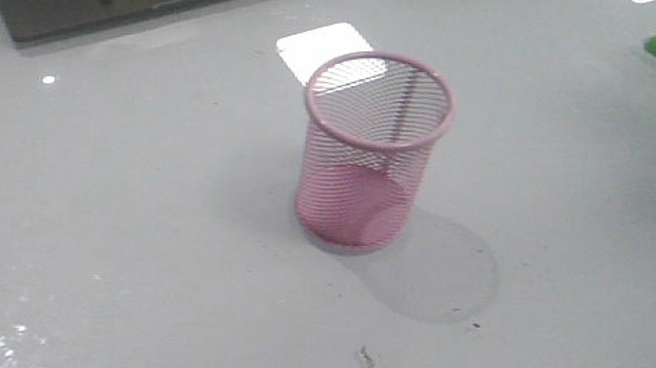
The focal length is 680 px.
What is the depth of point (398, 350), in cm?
41.6
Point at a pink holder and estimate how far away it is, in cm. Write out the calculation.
Location: (380, 107)
Endpoints: (366, 249), (383, 53)
Apparent span = sqrt((383 - 366)**2 + (249 - 53)**2) = 197 px
Actual span ~ 12.5 cm
Distance from the camera = focal length * actual span / apparent span = 680 * 12.5 / 197 = 43.1 cm
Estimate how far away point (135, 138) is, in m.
0.523
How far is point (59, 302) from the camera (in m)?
0.432
